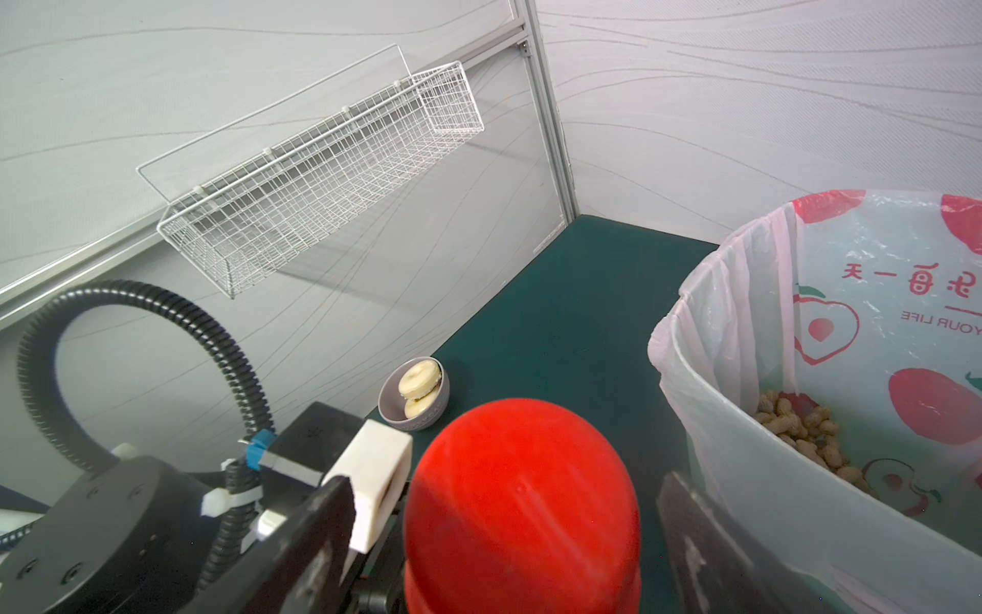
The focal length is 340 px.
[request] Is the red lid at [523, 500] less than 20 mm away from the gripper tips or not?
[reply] yes
